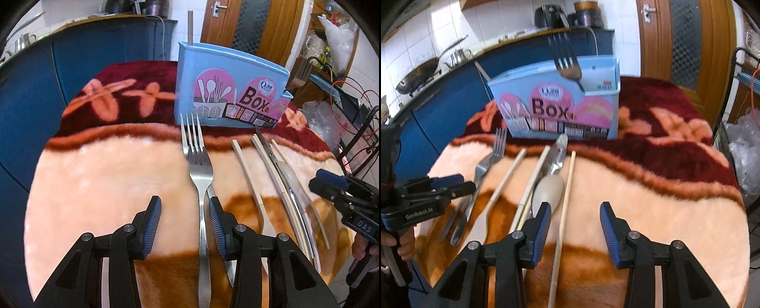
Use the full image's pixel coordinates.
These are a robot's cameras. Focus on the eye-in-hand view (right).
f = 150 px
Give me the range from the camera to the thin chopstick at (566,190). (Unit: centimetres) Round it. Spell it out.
sixteen centimetres
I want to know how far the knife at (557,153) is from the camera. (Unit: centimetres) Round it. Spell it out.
twenty centimetres
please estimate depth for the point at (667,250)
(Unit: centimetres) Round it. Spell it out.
six centimetres
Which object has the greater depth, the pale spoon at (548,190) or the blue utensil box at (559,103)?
the blue utensil box
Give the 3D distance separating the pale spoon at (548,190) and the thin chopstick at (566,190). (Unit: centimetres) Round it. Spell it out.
two centimetres
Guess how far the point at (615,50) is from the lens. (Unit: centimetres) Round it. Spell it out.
one hundred twenty-two centimetres
